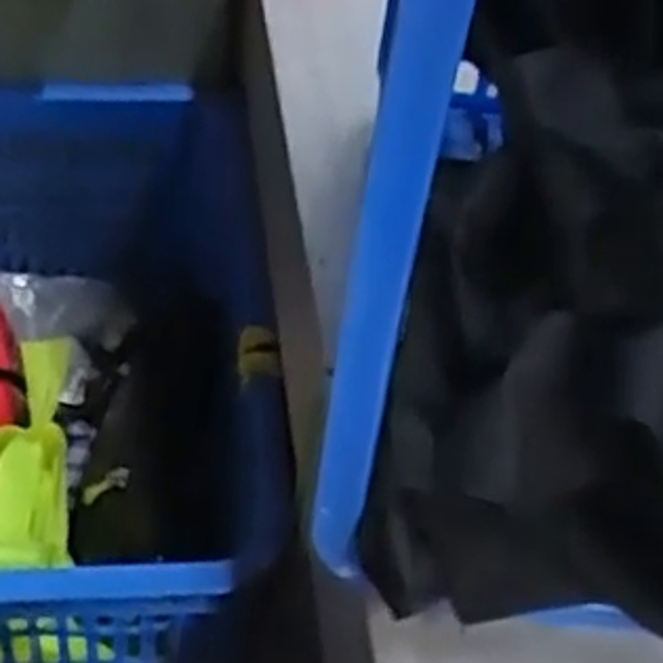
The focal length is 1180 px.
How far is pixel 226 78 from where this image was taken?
0.846 metres

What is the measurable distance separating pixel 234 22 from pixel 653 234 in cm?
41.9

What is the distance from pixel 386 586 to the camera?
45.8 cm

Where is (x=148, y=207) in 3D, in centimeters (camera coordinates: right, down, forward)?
(-15.0, -10.2, 95.1)

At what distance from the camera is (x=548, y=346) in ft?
1.448

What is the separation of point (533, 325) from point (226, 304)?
54.2 cm

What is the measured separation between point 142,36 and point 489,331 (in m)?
0.473

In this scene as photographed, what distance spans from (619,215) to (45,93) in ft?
1.725

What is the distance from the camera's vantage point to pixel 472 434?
440 mm

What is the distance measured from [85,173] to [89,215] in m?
0.042

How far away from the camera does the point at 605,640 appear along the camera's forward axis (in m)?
0.486

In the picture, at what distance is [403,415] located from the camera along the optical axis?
45.8cm

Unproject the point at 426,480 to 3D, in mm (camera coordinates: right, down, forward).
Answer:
(33, 52, 435)

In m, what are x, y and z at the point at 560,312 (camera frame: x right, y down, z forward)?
(0.084, -0.008, 0.443)

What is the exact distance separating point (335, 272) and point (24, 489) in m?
0.372

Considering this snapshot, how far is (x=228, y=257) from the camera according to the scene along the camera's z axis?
94.9 centimetres

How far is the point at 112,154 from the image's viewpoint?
0.912 metres

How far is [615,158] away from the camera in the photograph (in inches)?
17.84
